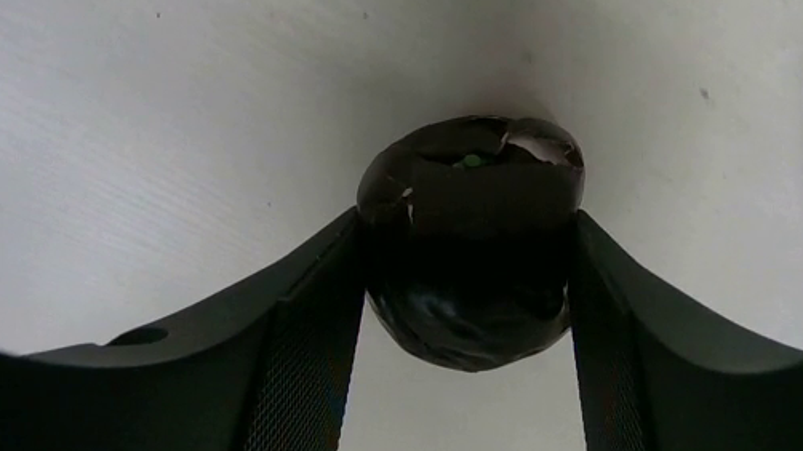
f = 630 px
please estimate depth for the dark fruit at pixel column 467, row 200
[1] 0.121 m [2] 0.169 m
1
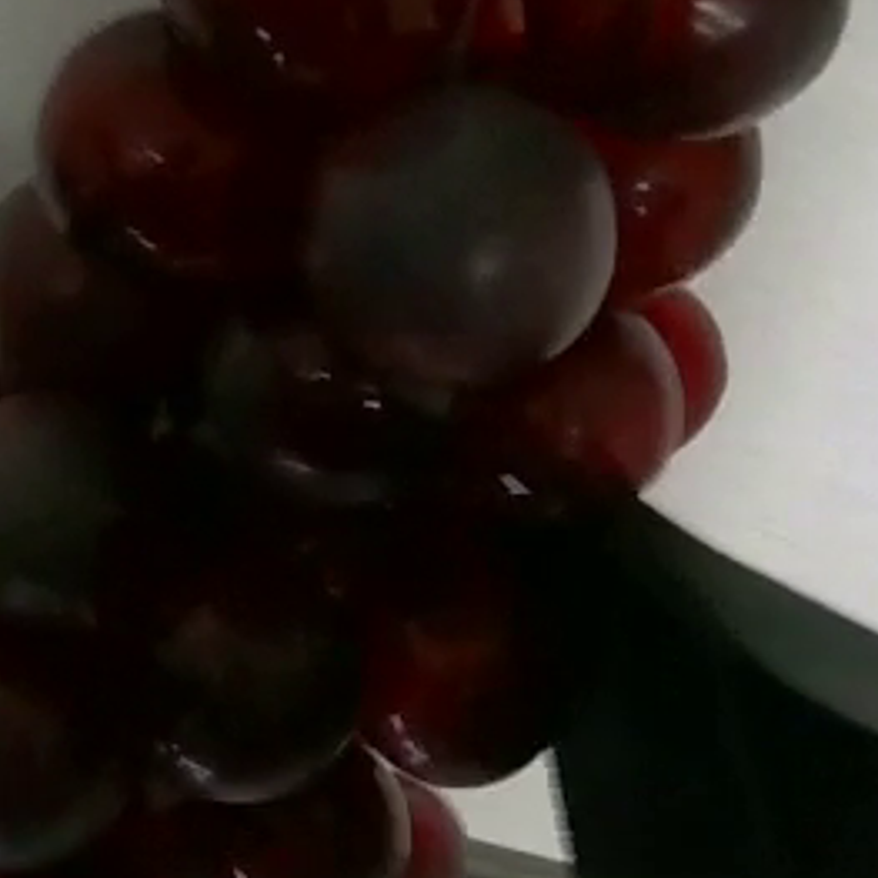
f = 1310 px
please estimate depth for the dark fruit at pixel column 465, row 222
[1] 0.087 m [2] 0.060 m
1
